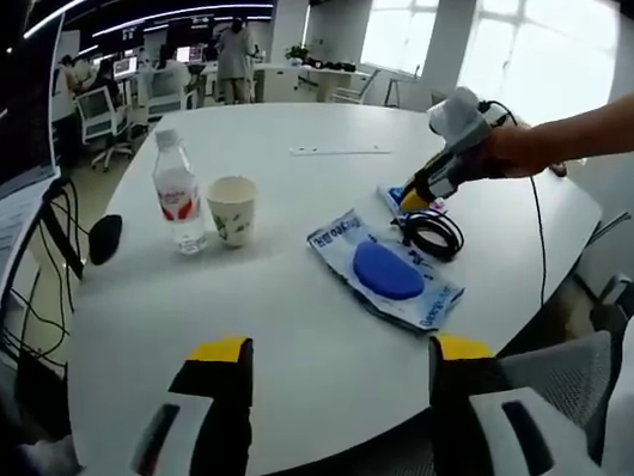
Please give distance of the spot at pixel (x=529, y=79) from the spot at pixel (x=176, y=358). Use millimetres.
That's roughly 3090 mm.
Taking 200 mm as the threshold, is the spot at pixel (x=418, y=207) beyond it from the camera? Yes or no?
Yes
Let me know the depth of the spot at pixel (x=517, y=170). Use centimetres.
24.0 cm from the camera.
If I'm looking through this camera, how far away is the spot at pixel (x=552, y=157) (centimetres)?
About 19.3 cm.
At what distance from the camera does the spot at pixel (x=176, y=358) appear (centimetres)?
I'd estimate 22.2 cm.
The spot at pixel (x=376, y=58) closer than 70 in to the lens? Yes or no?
No
